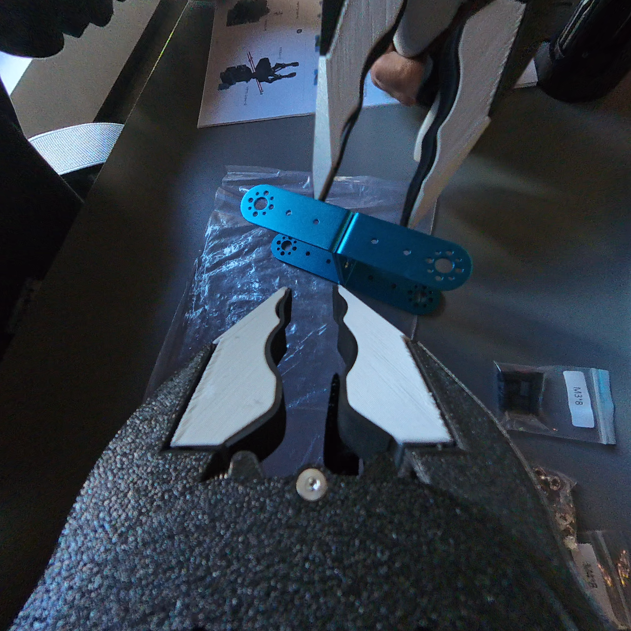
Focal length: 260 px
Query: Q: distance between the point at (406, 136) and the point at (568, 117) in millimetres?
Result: approx. 115 millimetres
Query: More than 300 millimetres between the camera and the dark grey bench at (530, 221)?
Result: no
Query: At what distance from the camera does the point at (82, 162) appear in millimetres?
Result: approx. 425 millimetres
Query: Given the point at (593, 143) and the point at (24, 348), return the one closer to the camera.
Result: the point at (593, 143)
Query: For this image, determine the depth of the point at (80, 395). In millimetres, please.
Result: approx. 203 millimetres
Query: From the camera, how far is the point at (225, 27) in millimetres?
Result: approx. 277 millimetres
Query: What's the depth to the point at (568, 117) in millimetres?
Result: approx. 195 millimetres
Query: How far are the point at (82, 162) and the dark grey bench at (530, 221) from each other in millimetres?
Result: approx. 604 millimetres
